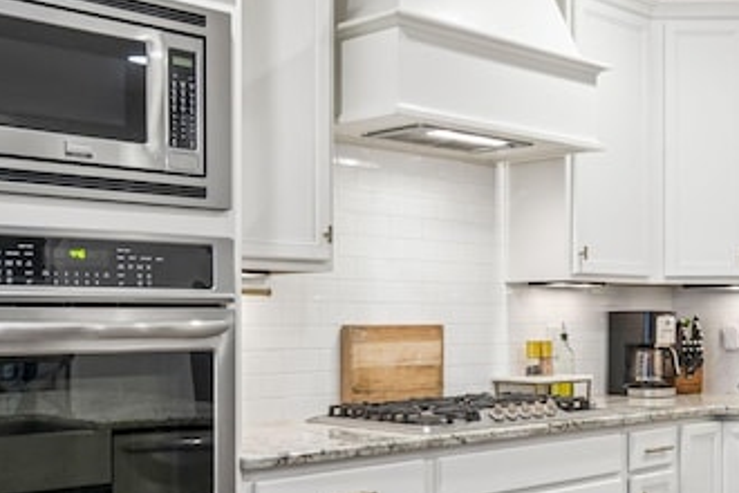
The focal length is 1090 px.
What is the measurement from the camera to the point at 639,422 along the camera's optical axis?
3796mm

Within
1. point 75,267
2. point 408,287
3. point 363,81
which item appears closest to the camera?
point 75,267

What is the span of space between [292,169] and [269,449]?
2.81 ft

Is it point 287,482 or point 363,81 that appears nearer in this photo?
point 287,482

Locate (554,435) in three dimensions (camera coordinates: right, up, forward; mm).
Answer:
(598, -613, 3467)

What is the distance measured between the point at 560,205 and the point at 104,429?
2.30 m

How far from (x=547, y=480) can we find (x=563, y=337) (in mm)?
1152

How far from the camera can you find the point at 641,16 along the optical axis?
14.7 ft

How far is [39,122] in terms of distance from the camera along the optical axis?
2.38 m

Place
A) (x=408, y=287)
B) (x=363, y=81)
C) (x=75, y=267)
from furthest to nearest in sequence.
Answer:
(x=408, y=287) > (x=363, y=81) > (x=75, y=267)

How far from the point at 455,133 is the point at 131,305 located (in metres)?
1.53

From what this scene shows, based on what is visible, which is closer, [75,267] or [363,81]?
[75,267]

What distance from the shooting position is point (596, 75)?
13.2ft

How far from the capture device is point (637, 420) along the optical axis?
3775 mm

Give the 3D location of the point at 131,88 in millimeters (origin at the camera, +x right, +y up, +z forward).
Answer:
(-528, 349, 2529)

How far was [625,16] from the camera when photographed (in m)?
4.42

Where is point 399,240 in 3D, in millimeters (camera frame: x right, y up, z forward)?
(114, 19, 4063)

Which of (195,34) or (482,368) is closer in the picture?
(195,34)

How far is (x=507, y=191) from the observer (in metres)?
4.44

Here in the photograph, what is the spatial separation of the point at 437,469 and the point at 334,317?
86 cm

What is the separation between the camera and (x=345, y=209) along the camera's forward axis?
3892 mm

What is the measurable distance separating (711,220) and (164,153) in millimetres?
2707

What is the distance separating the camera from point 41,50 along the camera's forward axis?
2405 millimetres
